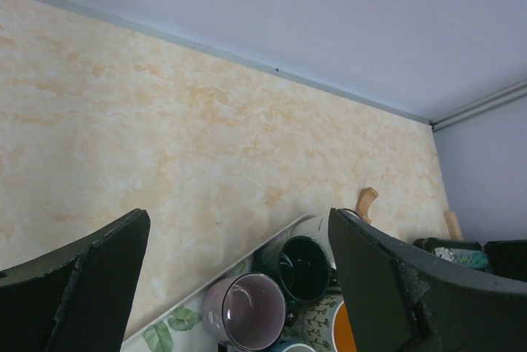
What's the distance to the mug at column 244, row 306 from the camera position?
approximately 46cm
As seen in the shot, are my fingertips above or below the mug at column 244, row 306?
above
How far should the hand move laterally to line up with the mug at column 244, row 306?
1cm right
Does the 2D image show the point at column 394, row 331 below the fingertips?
yes
